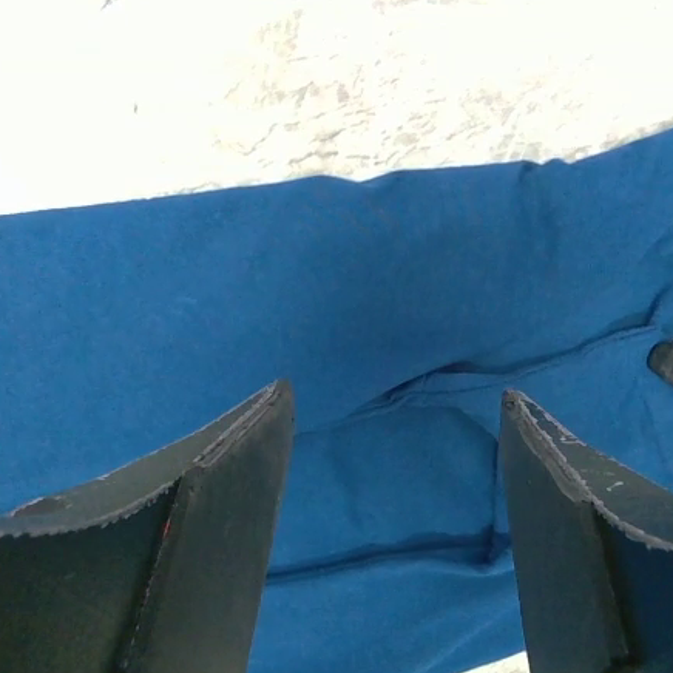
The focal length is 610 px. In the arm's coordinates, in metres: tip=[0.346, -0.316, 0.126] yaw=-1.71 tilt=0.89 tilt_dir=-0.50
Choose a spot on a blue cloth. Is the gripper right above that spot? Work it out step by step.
Blue cloth: pixel (93, 332)
Going straight down, the gripper lands at: (308, 358)
Error right in the picture ≈ -0.075 m
Error up in the picture ≈ 0.011 m
Picture right, in the arm's axes = (cos(yaw), sin(yaw)) = (cos(-1.71), sin(-1.71)) = (-0.139, -0.990)
Picture up, in the arm's axes = (-sin(yaw), cos(yaw)) = (0.990, -0.139)
Move = error right × picture right + error up × picture up = -0.075 × (-0.139, -0.990) + 0.011 × (0.990, -0.139) = (0.021, 0.073) m
Target = tip + move = (0.346, -0.316) + (0.021, 0.073) = (0.367, -0.243) m
Length of the move = √(0.021² + 0.073²) = 0.076 m
Lined up (within 0.02 m)? 0.076 ≥ 0.02, so no
